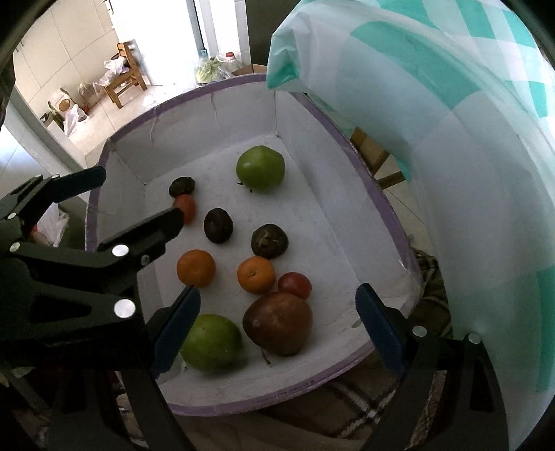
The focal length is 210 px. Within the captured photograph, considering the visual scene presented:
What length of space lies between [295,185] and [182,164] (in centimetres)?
18.6

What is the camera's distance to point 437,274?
23.3 cm

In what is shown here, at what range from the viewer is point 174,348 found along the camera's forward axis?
0.070 meters

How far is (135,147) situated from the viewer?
24.0 centimetres

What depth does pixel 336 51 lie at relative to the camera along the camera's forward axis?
7.5 centimetres

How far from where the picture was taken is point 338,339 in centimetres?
17.6

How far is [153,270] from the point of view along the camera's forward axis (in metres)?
0.252

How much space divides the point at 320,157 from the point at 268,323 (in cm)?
18.5

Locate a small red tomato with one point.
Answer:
[186,207]

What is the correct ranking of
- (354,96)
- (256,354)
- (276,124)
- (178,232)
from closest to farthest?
(354,96) → (178,232) → (256,354) → (276,124)

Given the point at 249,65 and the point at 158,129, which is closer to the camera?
the point at 158,129

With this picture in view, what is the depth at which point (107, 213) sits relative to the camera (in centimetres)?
19.1

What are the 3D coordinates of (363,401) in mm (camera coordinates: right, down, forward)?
(71, 144, 125)

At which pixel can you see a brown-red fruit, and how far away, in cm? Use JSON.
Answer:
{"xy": [279, 324], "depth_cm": 17.7}

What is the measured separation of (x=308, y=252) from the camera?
26.3 centimetres

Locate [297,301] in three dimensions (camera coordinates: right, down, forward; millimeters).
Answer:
(17, 68, 196)

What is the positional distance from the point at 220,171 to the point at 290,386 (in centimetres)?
29.1

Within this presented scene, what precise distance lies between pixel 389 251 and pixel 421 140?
4.69 inches

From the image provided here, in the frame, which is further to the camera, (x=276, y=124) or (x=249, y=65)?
(x=249, y=65)
